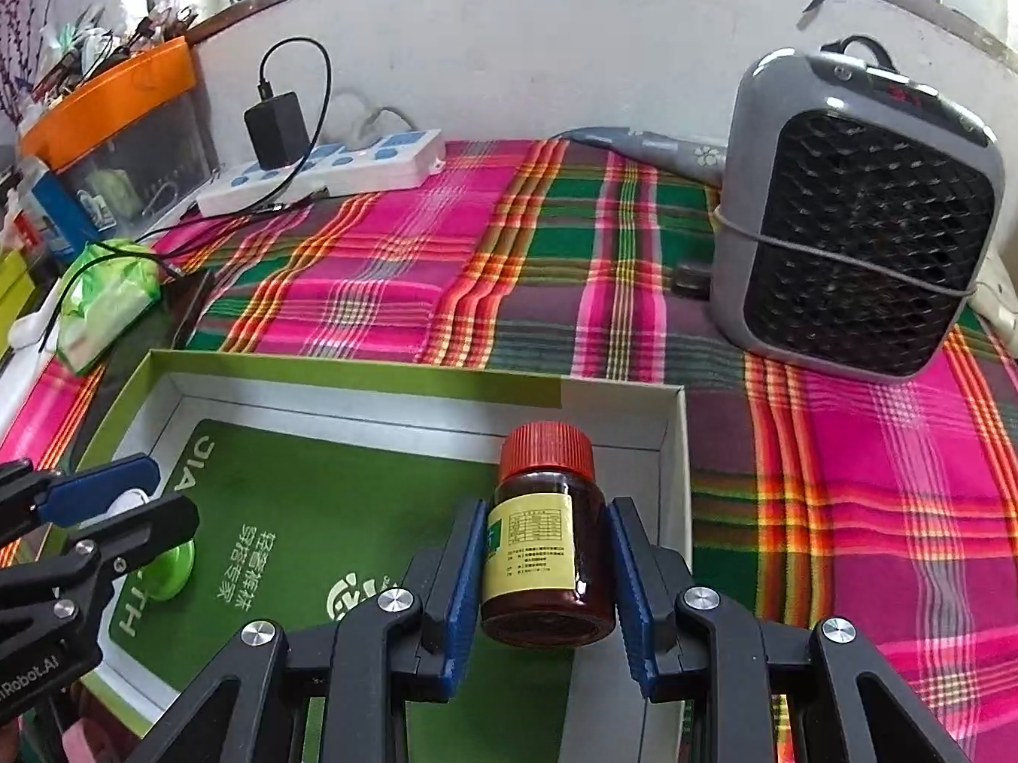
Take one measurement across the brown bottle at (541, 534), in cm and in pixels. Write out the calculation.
Physical span ≈ 2.8 cm
Edge pixels: (488, 534), (606, 534)
Span in the image = 606 - 488 = 118 px
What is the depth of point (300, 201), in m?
0.327
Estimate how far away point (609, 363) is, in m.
0.193
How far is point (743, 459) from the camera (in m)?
0.160
